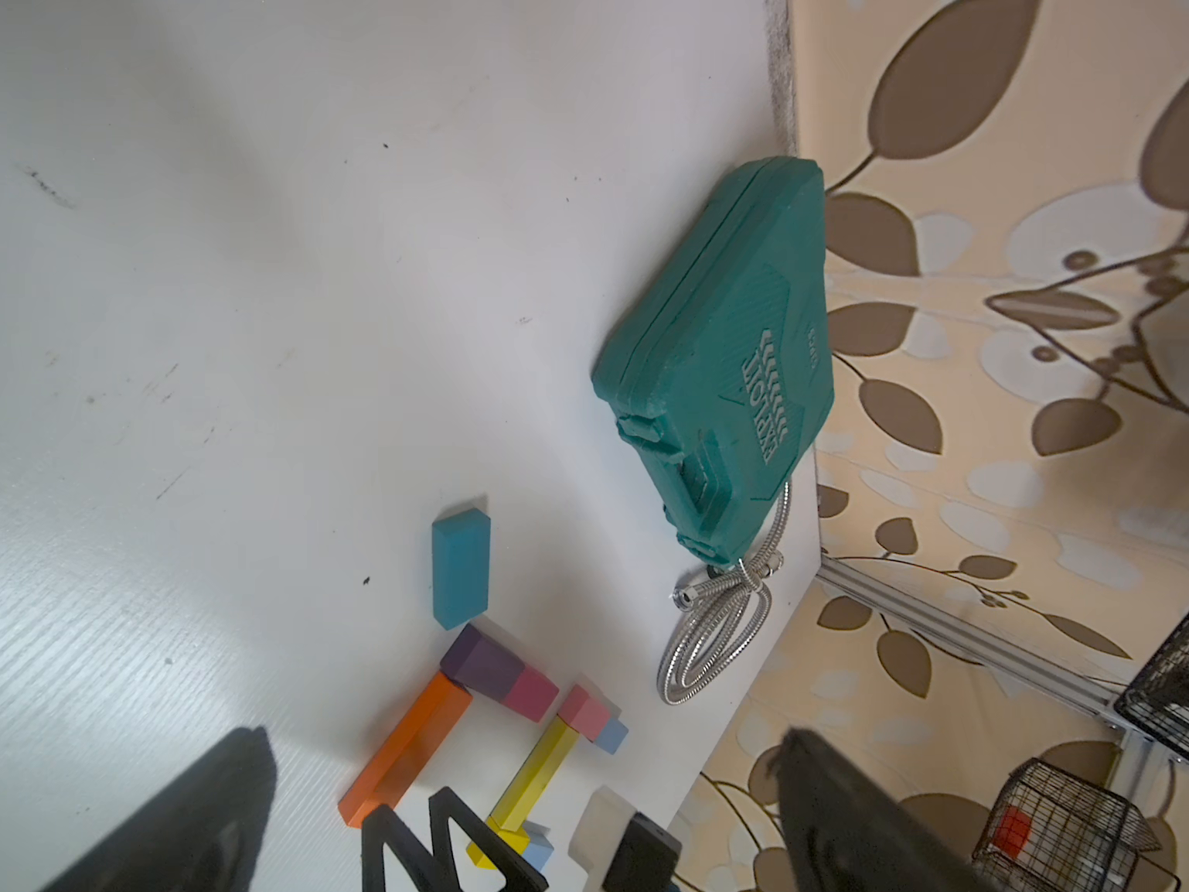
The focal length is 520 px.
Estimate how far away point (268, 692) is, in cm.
24.2
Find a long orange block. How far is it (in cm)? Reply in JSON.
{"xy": [441, 704], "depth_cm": 31.0}
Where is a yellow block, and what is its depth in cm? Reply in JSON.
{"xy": [554, 743], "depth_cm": 42.2}
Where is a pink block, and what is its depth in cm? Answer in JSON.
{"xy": [534, 691], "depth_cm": 36.8}
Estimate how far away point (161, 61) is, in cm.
15.0
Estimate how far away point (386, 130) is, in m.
0.196
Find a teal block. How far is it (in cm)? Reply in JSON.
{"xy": [461, 533], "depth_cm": 27.4}
